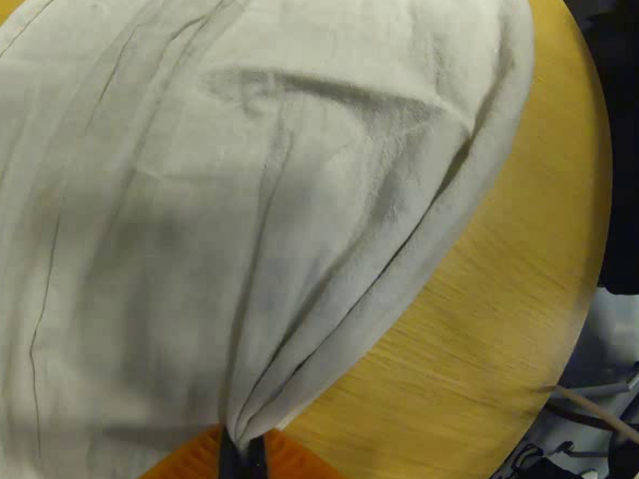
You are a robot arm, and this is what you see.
[request] how far away is pixel (x=132, y=182) from the camera in this shot
Give it in cm.
[reply] 13.2 cm
[request] Camera-to-pixel (x=296, y=419) range, in cm?
[reply] 13.1 cm
[request] Pixel (x=250, y=263): less than 30 cm from camera?
[reply] yep
